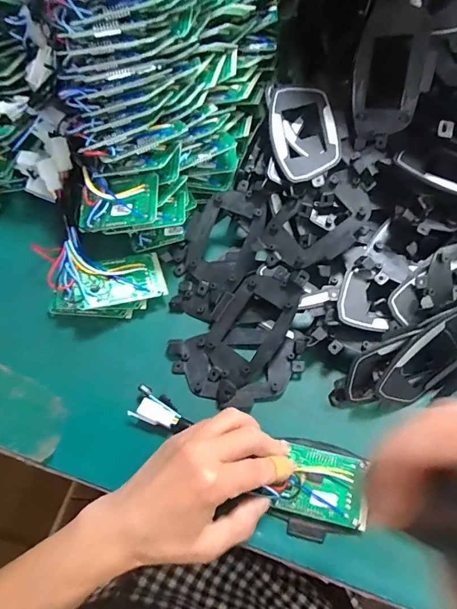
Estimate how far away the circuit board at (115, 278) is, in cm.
38.6
